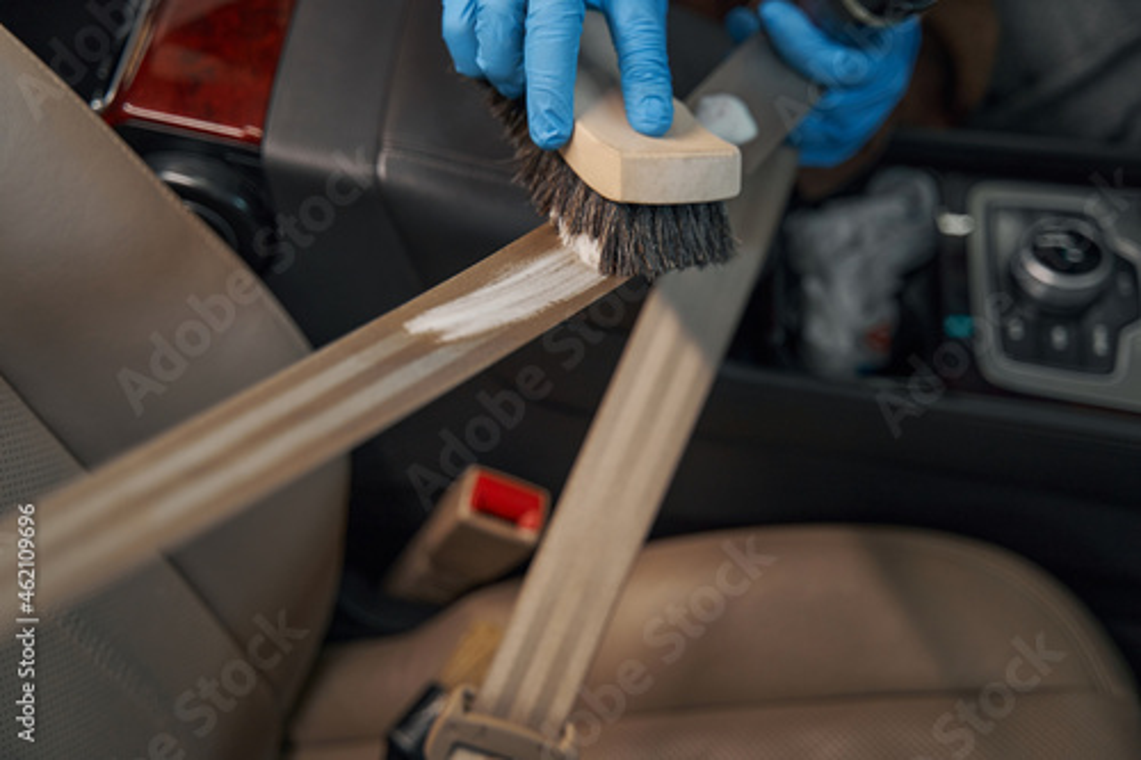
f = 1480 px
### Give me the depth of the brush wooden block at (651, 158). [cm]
54.4 centimeters

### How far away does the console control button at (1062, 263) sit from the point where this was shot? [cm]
76.9 centimeters

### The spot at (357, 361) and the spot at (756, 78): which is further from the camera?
the spot at (756, 78)

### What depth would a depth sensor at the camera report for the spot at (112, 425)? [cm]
61.4 centimeters

